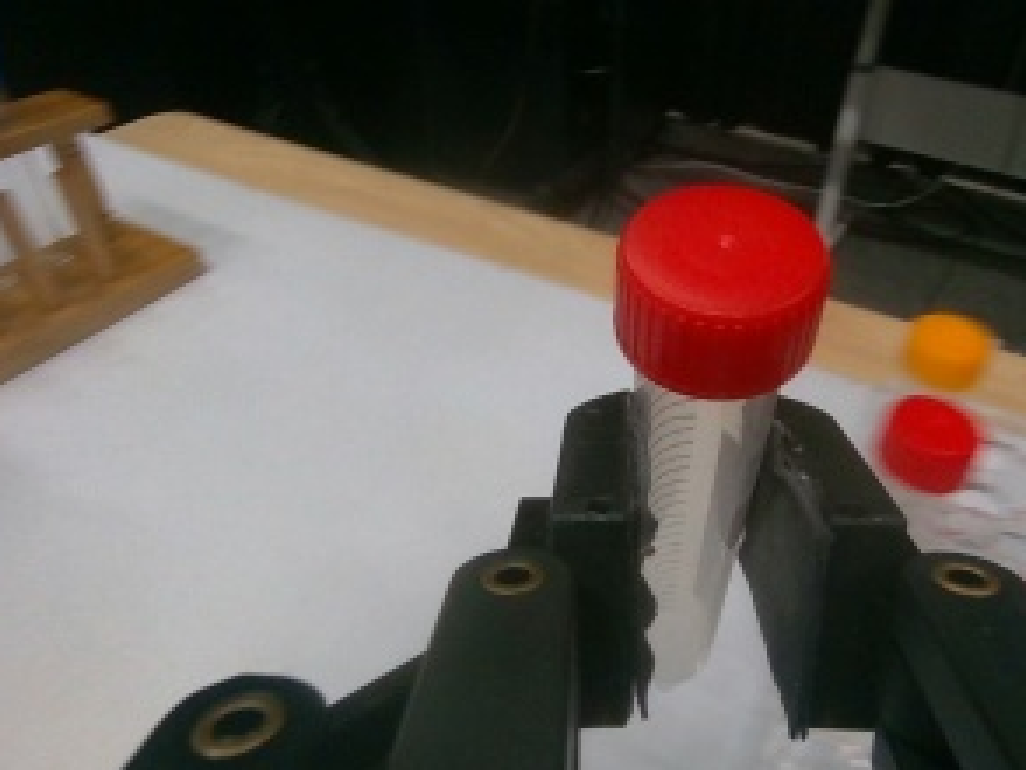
**If you scanned the image starting at its left edge, which would you reach last, the orange cap at pixel (947,355) or the red cap at pixel (726,264)?
a) the red cap b) the orange cap**
b

**Under the convention that brightness falls off with distance from the lens in a depth image, which object shows up more brightly, the orange cap at pixel (947,355) or the red cap at pixel (726,264)?
a) the red cap b) the orange cap**
a

**Viewed in portrait after an anticlockwise quarter-turn, does the red cap at pixel (726,264) lie toward the top or bottom?
a) top b) bottom**
a

